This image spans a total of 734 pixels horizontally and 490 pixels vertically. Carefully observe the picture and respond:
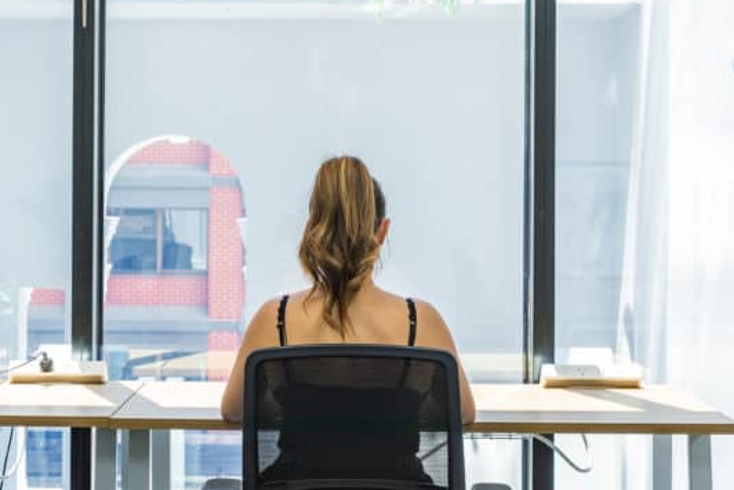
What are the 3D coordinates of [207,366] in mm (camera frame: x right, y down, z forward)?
(-499, 380, 3688)

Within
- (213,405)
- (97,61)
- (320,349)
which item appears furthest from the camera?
(97,61)

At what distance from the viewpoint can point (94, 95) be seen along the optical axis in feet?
11.9

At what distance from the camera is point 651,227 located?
369 centimetres

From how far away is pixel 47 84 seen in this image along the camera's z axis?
3686mm

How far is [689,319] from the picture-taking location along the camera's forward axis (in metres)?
3.69

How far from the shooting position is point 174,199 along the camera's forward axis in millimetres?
3682

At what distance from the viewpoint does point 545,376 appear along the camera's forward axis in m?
3.50

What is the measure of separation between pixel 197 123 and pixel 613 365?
148cm

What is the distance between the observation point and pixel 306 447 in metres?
2.34

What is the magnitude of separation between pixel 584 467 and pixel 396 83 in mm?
1318

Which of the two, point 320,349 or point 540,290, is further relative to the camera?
point 540,290

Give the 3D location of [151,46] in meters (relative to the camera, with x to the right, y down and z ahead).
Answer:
(-0.67, -0.61, 3.68)

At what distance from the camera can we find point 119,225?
3670 millimetres

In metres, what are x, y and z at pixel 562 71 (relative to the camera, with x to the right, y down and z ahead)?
(0.60, -0.53, 3.71)

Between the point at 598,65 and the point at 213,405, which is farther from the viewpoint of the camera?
the point at 598,65

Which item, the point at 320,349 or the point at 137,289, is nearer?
the point at 320,349

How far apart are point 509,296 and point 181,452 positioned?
3.71 feet

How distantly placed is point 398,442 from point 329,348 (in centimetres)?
24

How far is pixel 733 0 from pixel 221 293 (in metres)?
1.81

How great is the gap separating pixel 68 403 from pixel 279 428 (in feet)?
2.93

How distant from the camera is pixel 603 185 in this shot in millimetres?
3695

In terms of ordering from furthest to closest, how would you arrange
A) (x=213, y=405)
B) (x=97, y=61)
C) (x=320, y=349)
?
(x=97, y=61) > (x=213, y=405) > (x=320, y=349)
